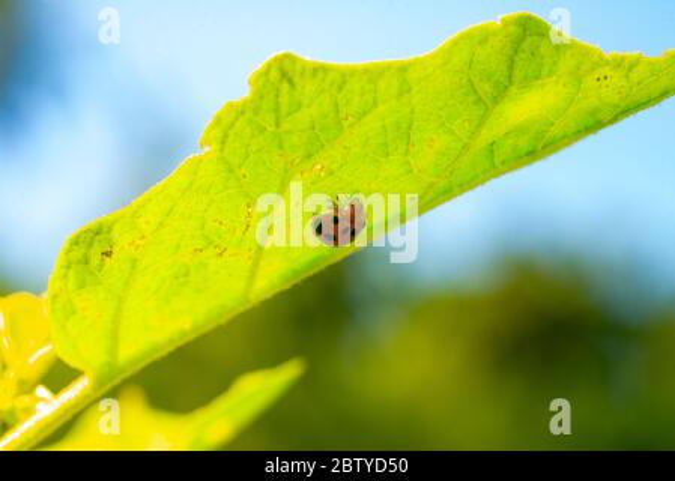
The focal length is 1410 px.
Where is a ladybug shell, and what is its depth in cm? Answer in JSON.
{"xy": [340, 224], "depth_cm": 17.1}
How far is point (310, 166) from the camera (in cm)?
16.5
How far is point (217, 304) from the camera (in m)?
0.172
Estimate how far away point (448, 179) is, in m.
0.171
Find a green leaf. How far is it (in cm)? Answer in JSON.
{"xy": [176, 426], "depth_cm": 19.5}
